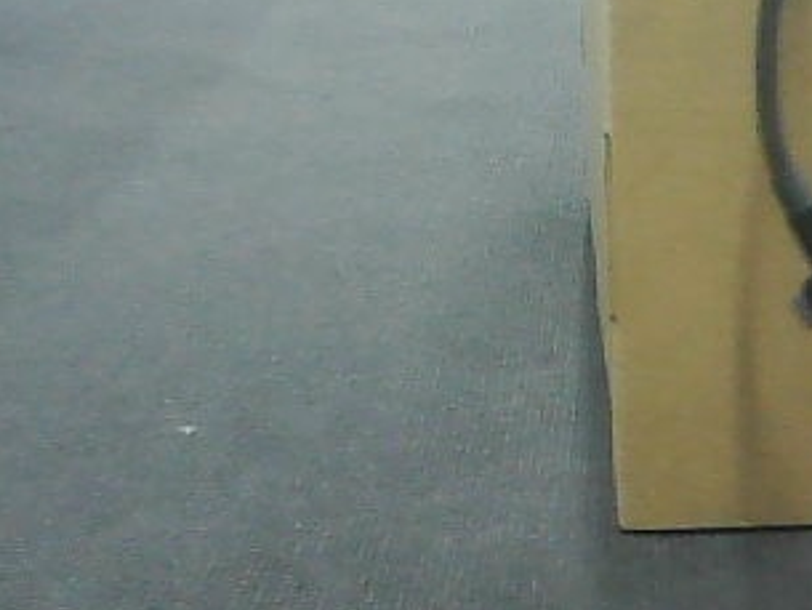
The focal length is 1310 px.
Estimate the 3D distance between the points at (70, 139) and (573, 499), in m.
0.400
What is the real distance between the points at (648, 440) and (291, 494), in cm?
10.0
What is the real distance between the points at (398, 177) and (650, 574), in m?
0.303
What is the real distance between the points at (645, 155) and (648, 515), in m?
0.086
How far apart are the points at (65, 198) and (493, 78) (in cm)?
24.2
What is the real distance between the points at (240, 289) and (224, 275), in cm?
1.3
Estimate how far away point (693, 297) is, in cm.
28.3
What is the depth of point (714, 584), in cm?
29.7
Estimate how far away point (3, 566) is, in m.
0.308
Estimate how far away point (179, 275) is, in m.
0.472
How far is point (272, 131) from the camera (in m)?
0.626
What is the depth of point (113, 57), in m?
0.754
